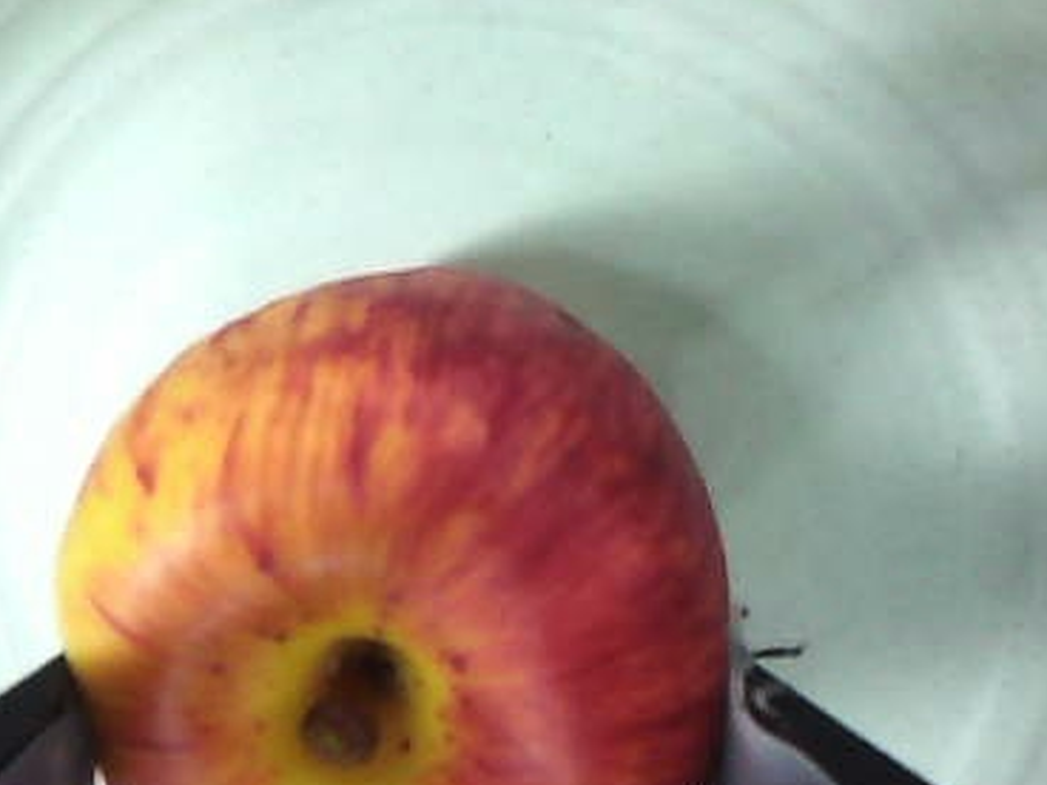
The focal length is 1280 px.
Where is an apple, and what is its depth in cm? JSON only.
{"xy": [402, 615], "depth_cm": 10.9}
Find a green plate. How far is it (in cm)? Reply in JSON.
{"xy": [900, 271], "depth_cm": 16.3}
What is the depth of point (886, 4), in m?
0.152
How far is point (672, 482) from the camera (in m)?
0.114
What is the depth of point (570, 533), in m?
0.108
